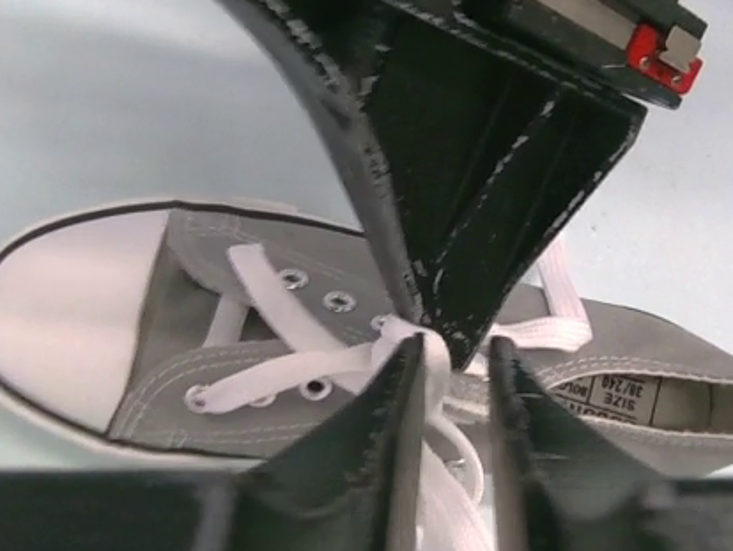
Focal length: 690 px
Q1. If the arm jogs its gripper a bit to the right in the camera image, does that move it away from or toward the shoe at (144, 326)?
A1. away from

Q2. Would lifting the shoe straight up in the picture leave it on the right side of the image?
A2. no

